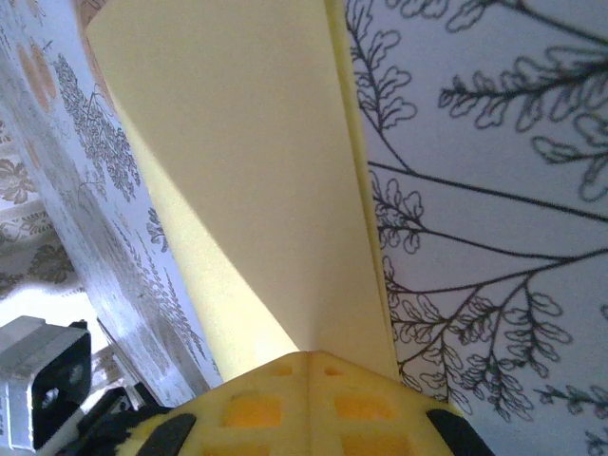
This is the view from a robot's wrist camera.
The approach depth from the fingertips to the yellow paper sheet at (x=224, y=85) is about 0.4 in.
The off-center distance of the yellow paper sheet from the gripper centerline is 0.7 in left.
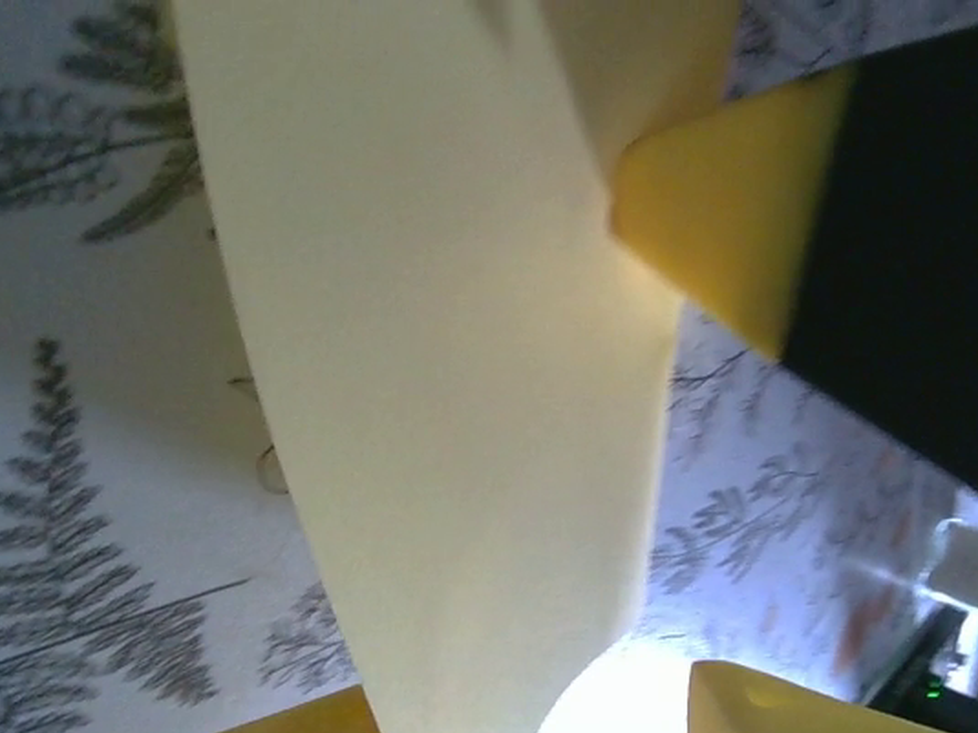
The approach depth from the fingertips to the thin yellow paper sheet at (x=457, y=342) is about 1.2 in.
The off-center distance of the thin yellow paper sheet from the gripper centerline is 0.6 in left.
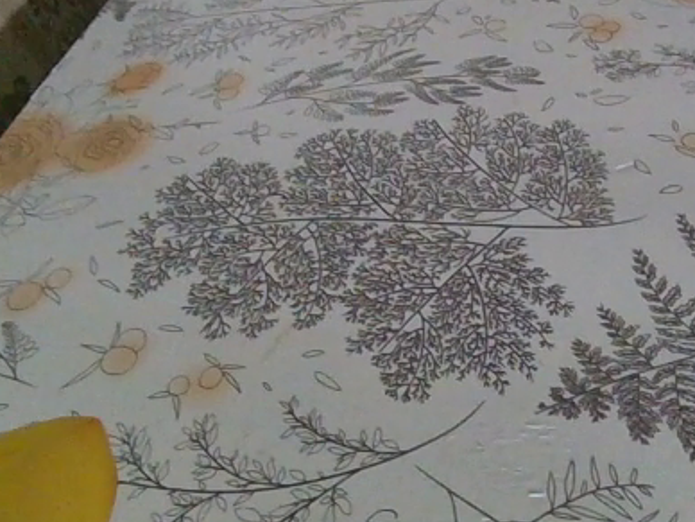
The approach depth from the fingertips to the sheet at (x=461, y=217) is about 4.7 in.
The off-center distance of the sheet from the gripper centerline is 0.1 in right.
